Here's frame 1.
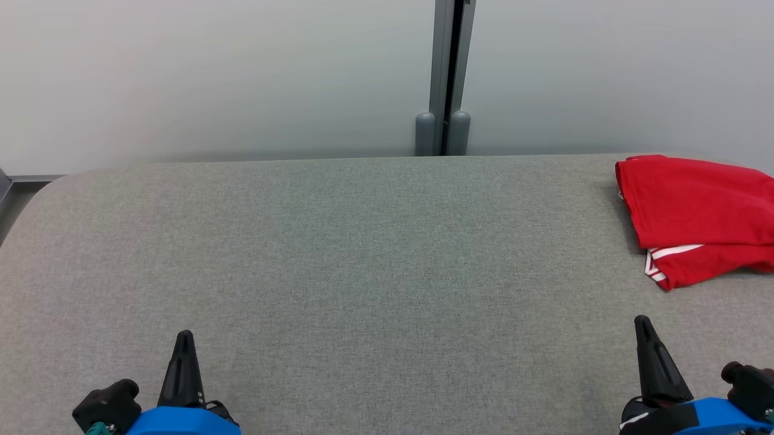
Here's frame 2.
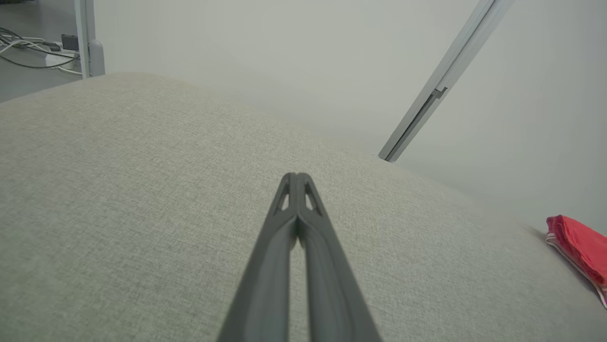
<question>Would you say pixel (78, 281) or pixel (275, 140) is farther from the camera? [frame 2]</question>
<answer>pixel (275, 140)</answer>
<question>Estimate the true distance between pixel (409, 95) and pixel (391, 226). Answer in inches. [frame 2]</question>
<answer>20.1</answer>
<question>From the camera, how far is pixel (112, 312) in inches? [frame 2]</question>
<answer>5.4</answer>
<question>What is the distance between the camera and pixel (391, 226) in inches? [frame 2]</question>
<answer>11.1</answer>
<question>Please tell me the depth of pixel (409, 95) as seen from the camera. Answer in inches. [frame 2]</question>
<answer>26.3</answer>
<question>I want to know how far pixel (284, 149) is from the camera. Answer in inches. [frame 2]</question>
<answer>13.6</answer>
